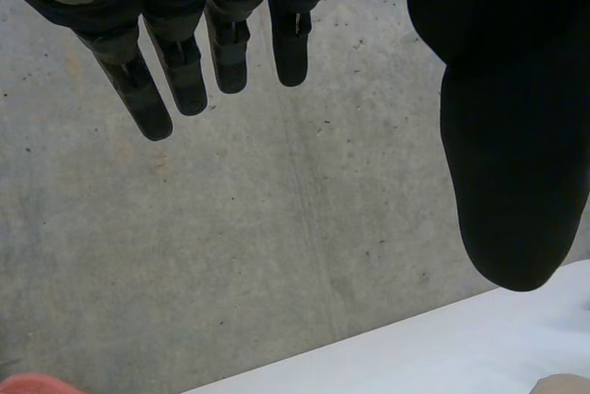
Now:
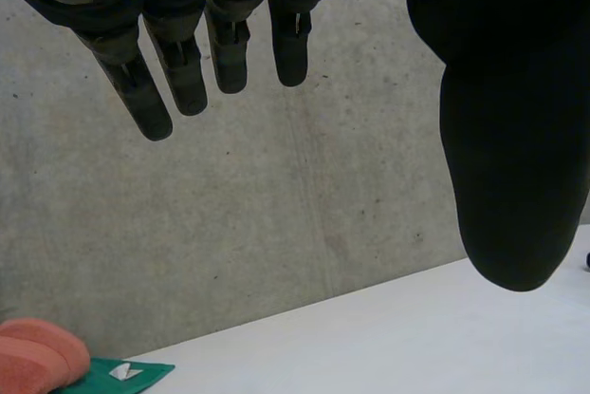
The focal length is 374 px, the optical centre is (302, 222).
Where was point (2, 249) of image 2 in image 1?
[9, 299]
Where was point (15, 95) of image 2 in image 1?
[28, 149]
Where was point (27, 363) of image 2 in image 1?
out of view
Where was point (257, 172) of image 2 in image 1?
[262, 216]
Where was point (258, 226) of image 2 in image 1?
[263, 270]
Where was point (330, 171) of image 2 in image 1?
[334, 213]
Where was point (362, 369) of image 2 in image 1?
out of view
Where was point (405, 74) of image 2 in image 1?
[405, 117]
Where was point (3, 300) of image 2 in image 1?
[7, 352]
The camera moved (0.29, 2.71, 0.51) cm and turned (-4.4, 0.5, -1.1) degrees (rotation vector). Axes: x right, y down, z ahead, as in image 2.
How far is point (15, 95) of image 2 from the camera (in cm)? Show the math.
Same point in image 1: (28, 149)
Lens distortion: small
Without the rotation = (28, 149) rotated by (4.4, -0.5, 1.1) degrees = (19, 113)
Shift in y = 113 − 95 = 18 px
Pixels from centre = 113 − 222 = -109 px
Depth = (focal length × move down − pixels from centre × move ahead) ÷ shift = (374 × 2.71 − (-109) × 0.51) ÷ 18 = (1013.54 − (-55.59)) ÷ 18 = 1069.13 ÷ 18 = 59.4 cm
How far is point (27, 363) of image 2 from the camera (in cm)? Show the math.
Same point in image 1: out of view, so can't triangulate
Depth ≈ 43.0 cm
